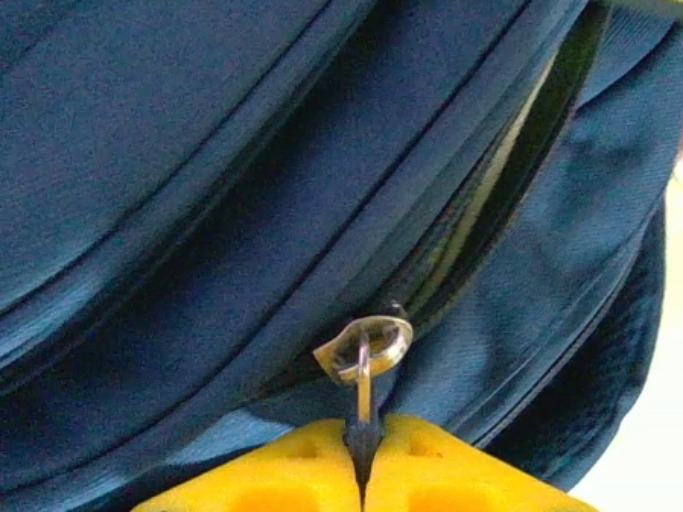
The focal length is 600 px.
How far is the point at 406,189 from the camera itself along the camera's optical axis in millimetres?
74

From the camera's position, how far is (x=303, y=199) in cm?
7.7

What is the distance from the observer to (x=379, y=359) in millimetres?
82

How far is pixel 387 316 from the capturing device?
0.082 meters

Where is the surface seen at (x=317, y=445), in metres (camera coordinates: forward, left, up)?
(0.082, 0.003, -0.026)

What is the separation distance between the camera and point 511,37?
0.239 feet

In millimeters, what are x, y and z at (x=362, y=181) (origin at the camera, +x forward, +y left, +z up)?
(75, -3, 9)

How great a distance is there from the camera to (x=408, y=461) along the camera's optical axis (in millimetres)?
77

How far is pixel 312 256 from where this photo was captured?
2.98 inches

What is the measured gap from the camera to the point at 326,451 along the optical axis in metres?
0.080

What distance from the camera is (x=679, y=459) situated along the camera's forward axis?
9.08 inches

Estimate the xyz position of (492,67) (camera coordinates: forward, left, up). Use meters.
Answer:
(0.073, -0.019, 0.024)

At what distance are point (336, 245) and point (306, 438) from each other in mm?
28

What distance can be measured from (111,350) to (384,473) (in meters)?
0.040
